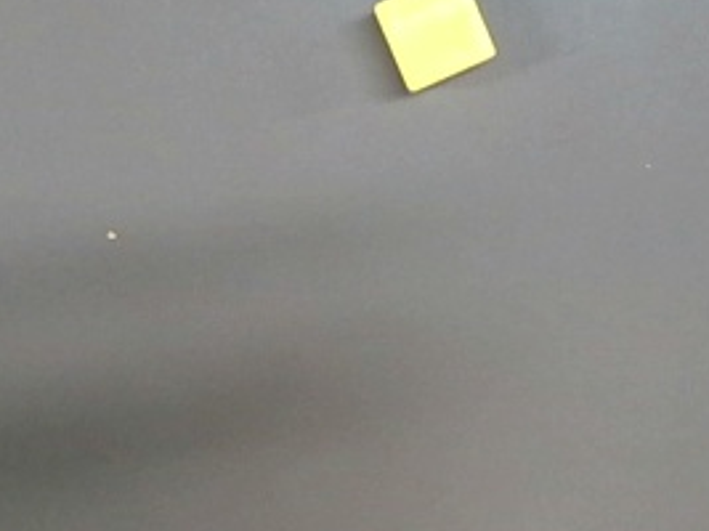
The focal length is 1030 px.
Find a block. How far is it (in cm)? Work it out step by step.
Location: (431, 22)
Edges: (392, 48), (480, 10)
Size in pixels = √((480 − 392)² + (48 − 10)²) = 96 px
True size ≈ 5.0 cm
Distance = focal length × true size ÷ size in pixels = 1030 × 5.0 ÷ 96 = 53.6 cm
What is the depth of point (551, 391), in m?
0.61
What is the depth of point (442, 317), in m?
0.60
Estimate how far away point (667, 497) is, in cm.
62.7
